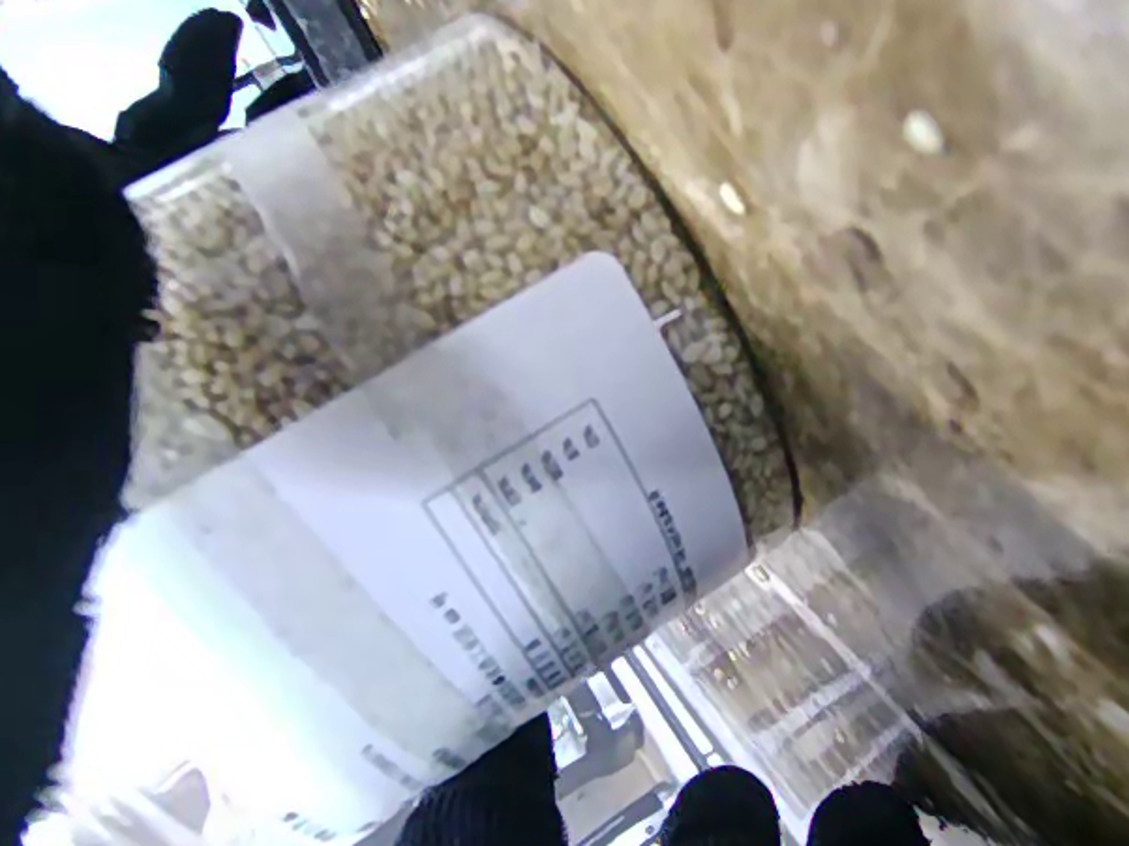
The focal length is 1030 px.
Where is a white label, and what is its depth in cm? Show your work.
Location: (458, 537)
Opposite edges: (177, 721), (696, 406)
Size in pixels = sqrt((696 - 177)^2 + (721 - 406)^2) = 607 px
True size ≈ 5.7 cm
Distance = focal length * true size / size in pixels = 1030 * 5.7 / 607 = 9.7 cm
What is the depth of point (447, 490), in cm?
10.0
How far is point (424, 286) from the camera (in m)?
0.100
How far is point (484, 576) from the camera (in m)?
0.103
